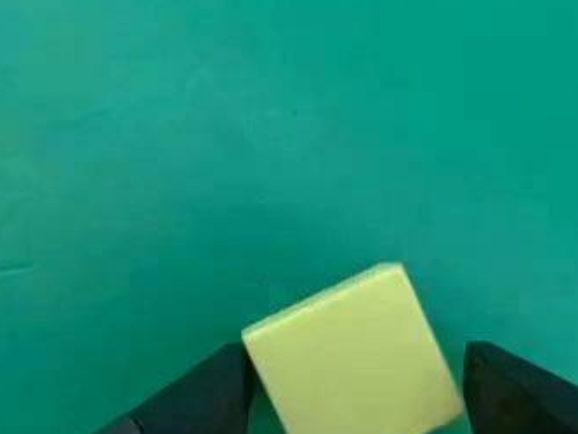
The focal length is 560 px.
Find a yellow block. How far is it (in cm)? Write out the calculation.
Pixel: (353, 374)
Edge pixels: (275, 410), (434, 336)
Size in the image = √((434 - 275)² + (410 - 336)²) = 175 px
Physical size ≈ 3.0 cm
Depth = focal length × physical size / size in the image = 560 × 3.0 / 175 = 9.6 cm
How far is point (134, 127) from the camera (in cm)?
10.2
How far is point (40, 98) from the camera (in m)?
0.100
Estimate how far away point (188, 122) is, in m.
0.103
